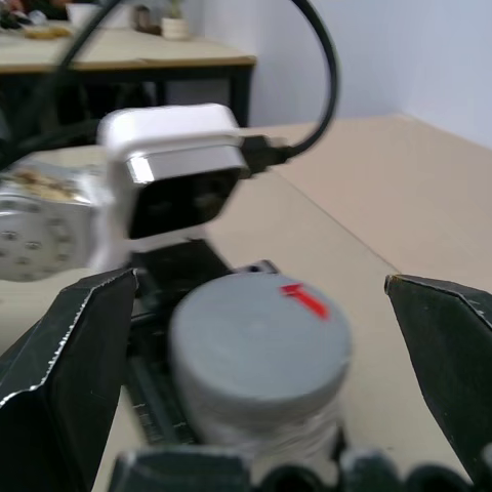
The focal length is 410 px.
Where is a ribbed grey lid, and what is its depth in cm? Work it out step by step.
Pixel: (261, 358)
Edges: (171, 347), (351, 347)
Size in pixels = 351 - 171 = 180 px
True size: about 4.4 cm
Depth = focal length * true size / size in pixels = 410 * 4.4 / 180 = 10.0 cm
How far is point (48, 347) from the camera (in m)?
0.062
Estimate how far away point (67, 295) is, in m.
0.075
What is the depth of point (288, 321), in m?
0.105
